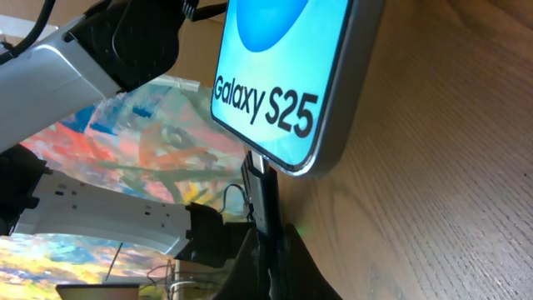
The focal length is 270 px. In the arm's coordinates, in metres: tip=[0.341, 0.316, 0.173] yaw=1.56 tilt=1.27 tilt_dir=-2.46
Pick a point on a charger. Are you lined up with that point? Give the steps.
Charger: pixel (260, 187)
Going straight down, the gripper lands at: (529, 255)
Gap right in the picture: about 0.019 m (measured parallel to the ground, though from here the point appears left of the landing spot)
Gap up in the picture: about 0.016 m
Picture right, in the arm's axes = (cos(yaw), sin(yaw)) = (cos(1.56), sin(1.56)) = (0.011, 1.000)
Picture up, in the arm's axes = (-sin(yaw), cos(yaw)) = (-1.000, 0.011)
Move = gap right * picture right + gap up * picture up = 0.019 * (0.011, 1.000) + 0.016 * (-1.000, 0.011) = (-0.016, 0.019) m
Target = tip + move = (0.341, 0.316) + (-0.016, 0.019) = (0.325, 0.335) m
Distance to move = sqrt((-0.016)^2 + 0.019^2) = 0.025 m
Lined up (within 0.02 m)? 0.025 >= 0.02, so no
